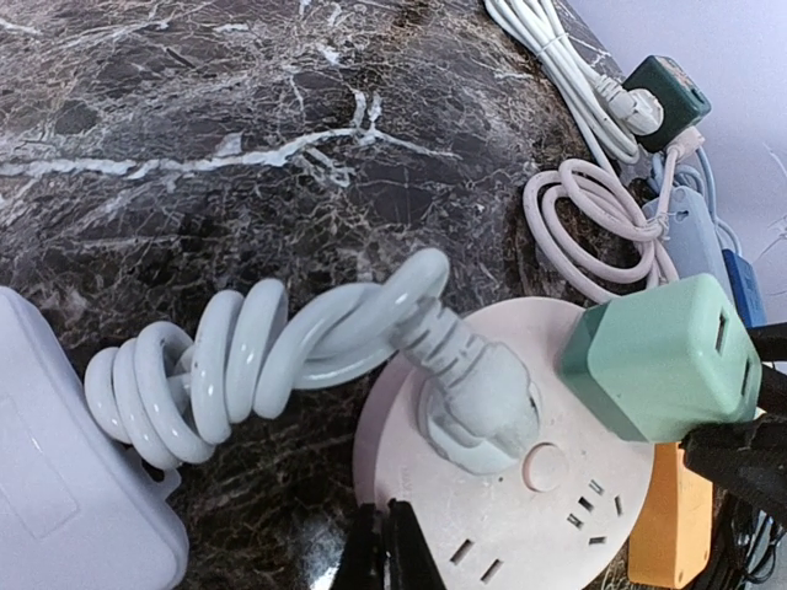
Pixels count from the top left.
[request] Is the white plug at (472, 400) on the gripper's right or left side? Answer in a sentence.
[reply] To line up with the white plug at (472, 400), the gripper must shift right.
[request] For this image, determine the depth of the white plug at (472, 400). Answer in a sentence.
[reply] The distance between the lens and the white plug at (472, 400) is 0.084 meters.
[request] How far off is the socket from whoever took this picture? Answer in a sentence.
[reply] The distance between the camera and the socket comes out to 0.103 meters.
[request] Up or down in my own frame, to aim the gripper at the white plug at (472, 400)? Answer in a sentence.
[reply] In the gripper's frame, pointing straight at the white plug at (472, 400) requires the gripper to move up.
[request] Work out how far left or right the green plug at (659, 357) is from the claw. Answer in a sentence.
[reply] The sideways correction needed to align the end effector with the green plug at (659, 357) is 0.058 meters to the right.
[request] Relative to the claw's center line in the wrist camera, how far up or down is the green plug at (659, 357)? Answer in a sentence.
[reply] To line the gripper up with the green plug at (659, 357) in its own frame, it must move 0.043 meters up.
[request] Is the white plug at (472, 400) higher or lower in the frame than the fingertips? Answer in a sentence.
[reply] The white plug at (472, 400) is higher in the frame.
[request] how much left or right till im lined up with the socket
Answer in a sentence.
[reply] Compared with the fingertips, the socket sits off to the side by 0.043 meters to the right.
